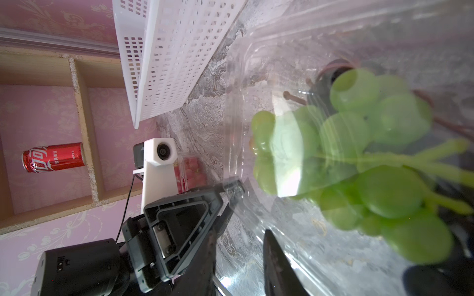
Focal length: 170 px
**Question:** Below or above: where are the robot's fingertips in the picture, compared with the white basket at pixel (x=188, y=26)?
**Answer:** Below

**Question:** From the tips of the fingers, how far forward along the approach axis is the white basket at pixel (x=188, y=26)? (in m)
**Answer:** Roughly 0.139 m

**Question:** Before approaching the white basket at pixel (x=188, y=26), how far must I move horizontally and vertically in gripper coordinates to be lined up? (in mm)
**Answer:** Left by 51 mm, then up by 113 mm

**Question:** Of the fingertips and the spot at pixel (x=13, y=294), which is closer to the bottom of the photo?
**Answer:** The spot at pixel (x=13, y=294)

